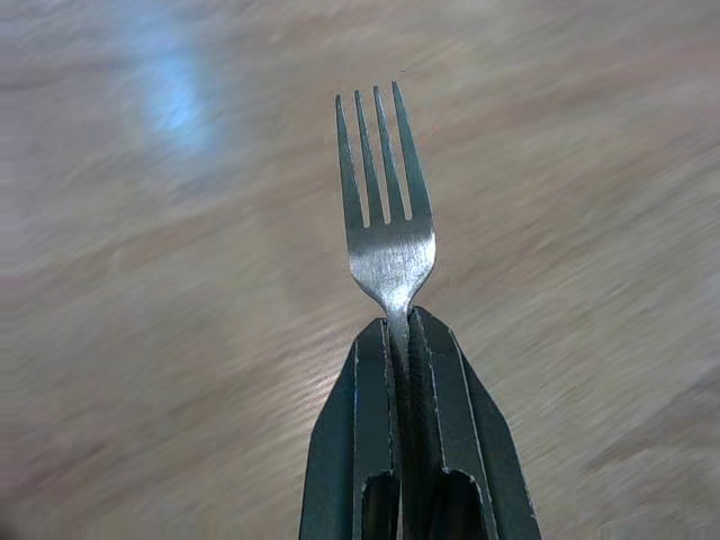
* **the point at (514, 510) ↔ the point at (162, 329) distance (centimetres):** 22.4
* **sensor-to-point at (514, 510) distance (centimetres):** 6.5
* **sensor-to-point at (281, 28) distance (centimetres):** 35.5
